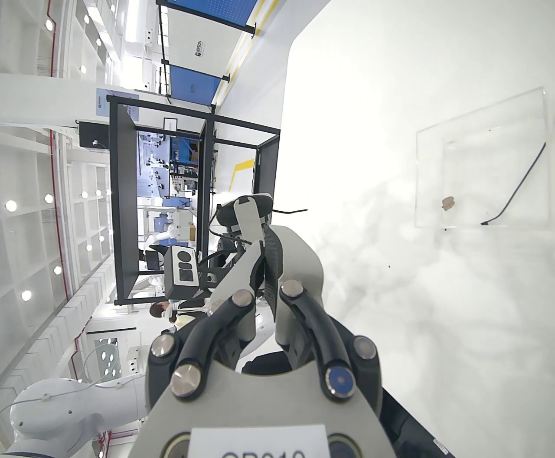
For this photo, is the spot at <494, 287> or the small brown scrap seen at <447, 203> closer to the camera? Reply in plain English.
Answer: It's the spot at <494, 287>.
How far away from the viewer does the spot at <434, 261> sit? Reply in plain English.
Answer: Around 22.0 cm.
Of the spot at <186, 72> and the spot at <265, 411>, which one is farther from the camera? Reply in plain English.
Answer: I'd go with the spot at <186, 72>.
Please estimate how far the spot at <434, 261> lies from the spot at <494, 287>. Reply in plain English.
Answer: My estimate is 5.5 cm.
